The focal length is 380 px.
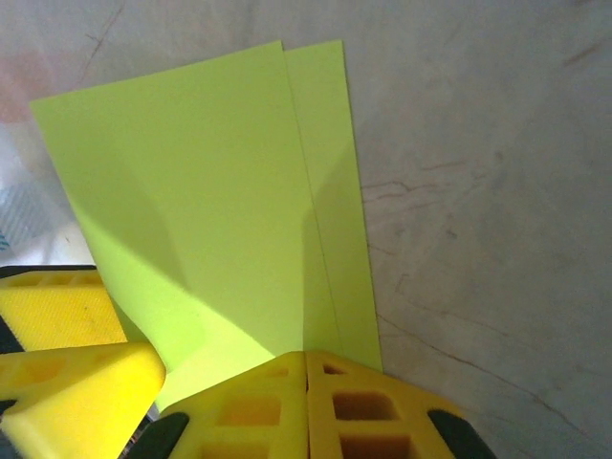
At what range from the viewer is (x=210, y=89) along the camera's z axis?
0.231 ft

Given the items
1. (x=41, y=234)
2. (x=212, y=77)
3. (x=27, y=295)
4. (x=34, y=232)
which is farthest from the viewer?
(x=34, y=232)

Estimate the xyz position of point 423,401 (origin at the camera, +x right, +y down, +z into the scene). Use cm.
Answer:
(2.1, 3.0, 6.6)

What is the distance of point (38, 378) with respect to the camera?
0.10 metres

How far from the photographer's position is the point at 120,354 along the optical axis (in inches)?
4.19

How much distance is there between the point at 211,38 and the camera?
67 mm

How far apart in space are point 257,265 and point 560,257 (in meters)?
0.06

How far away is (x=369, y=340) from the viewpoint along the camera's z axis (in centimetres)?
7.3

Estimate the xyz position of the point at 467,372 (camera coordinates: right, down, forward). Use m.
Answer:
(0.027, 0.023, 0.061)

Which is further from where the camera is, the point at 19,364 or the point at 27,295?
the point at 27,295

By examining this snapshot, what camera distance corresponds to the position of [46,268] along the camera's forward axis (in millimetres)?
160

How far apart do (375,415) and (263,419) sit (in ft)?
0.07

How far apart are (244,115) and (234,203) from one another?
1.9 cm

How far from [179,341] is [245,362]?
0.02 metres

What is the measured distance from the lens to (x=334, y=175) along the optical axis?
0.06 meters

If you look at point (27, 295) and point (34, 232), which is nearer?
point (27, 295)

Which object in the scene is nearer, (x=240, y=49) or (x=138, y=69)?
(x=240, y=49)

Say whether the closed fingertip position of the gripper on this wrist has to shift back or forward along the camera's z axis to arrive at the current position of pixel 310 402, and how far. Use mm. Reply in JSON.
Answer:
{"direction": "back", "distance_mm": 26}

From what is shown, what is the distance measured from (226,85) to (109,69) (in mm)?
51

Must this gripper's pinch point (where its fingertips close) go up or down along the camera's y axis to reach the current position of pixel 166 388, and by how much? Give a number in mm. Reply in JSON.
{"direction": "down", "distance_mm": 18}

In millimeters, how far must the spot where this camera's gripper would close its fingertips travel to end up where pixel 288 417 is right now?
31

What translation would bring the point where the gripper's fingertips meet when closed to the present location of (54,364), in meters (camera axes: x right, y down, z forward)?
(-0.069, 0.001, 0.008)

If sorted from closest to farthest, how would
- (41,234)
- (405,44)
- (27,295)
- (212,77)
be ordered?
(405,44) < (212,77) < (27,295) < (41,234)

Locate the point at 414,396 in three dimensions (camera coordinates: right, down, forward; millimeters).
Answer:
(20, 30, 67)

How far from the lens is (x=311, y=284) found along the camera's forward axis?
0.07m

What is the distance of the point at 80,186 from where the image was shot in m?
0.10

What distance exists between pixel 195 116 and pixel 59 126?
0.05 meters
